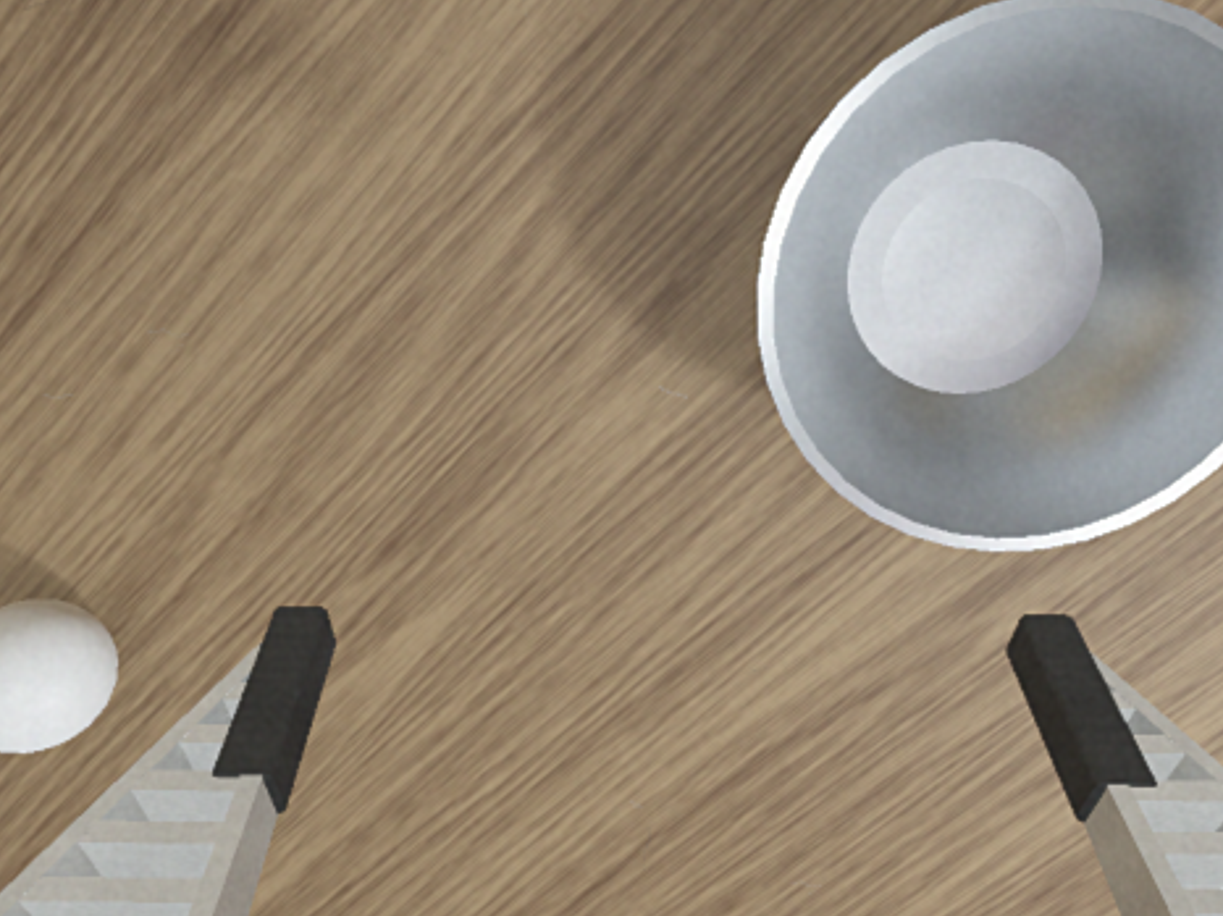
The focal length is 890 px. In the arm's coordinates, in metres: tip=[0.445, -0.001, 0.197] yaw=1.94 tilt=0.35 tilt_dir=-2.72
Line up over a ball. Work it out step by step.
Ball: at (30, 675)
Where the gripper would land: (654, 421)
Offset right in the picture ≈ -0.155 m
Offset up in the picture ≈ -0.059 m
Picture right, in the arm's axes = (cos(yaw), sin(yaw)) = (cos(1.94), sin(1.94)) = (-0.361, 0.933)
Picture up, in the arm's axes = (-sin(yaw), cos(yaw)) = (-0.933, -0.361)
Move = offset right · picture right + offset up · picture up = -0.155 · (-0.361, 0.933) + (-0.059) · (-0.933, -0.361) = (0.111, -0.123) m
Target = tip + move = (0.445, -0.001) + (0.111, -0.123) = (0.556, -0.124) m
Length of the move = √(0.111² + (-0.123)²) = 0.166 m
Lined up to begin with (within 0.02 m)? 0.166 ≥ 0.02, so no
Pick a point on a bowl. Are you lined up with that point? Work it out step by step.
Bowl: at (1032, 271)
Where the gripper would land: (654, 421)
Offset right in the picture ≈ 0.091 m
Offset up in the picture ≈ 0.042 m
Picture right, in the arm's axes = (cos(yaw), sin(yaw)) = (cos(1.94), sin(1.94)) = (-0.361, 0.933)
Picture up, in the arm's axes = (-sin(yaw), cos(yaw)) = (-0.933, -0.361)
Move = offset right · picture right + offset up · picture up = 0.091 · (-0.361, 0.933) + 0.042 · (-0.933, -0.361) = (-0.072, 0.070) m
Target = tip + move = (0.445, -0.001) + (-0.072, 0.070) = (0.373, 0.069) m
Length of the move = √((-0.072)² + 0.070²) = 0.100 m
Lined up (within 0.02 m)? 0.100 ≥ 0.02, so no
